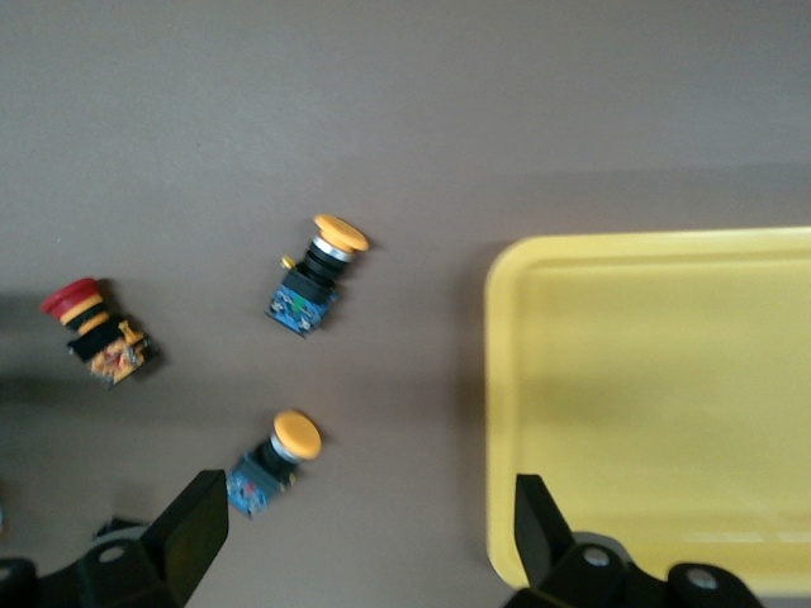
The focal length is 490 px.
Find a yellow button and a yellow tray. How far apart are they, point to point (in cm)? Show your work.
Yellow button: at (297, 431), depth ~ 35.4 cm
Yellow tray: at (649, 355), depth ~ 35.1 cm
Offset across the image ~ 25.9 cm
Depth offset = 35.4 - 35.1 = 0.3 cm
Total distance = sqrt(offset across the image**2 + depth offset**2) = sqrt(25.9**2 + 0.3**2) = 25.9 cm
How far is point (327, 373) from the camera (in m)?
0.369
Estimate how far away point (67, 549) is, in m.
0.411
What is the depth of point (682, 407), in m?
0.357
